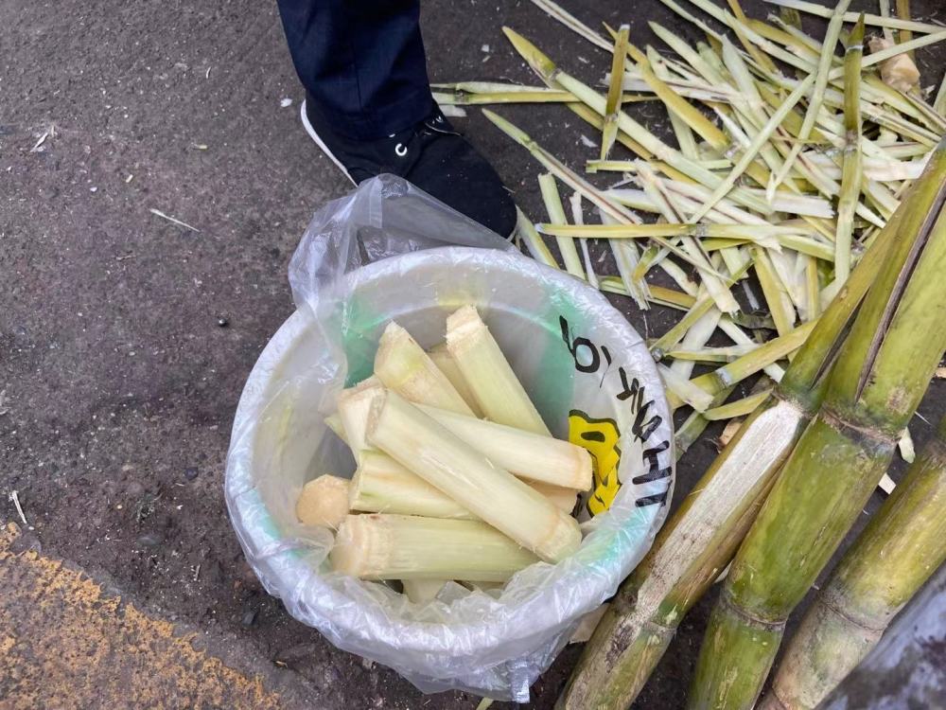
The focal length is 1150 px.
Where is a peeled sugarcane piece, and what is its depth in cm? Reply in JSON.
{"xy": [495, 447], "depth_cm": 92.7}
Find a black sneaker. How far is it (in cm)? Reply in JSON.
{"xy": [425, 165], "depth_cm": 125.3}
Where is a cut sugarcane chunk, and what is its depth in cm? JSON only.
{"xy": [418, 493], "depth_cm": 91.8}
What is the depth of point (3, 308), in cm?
121.0
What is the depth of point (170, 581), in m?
1.085
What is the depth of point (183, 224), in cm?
126.2
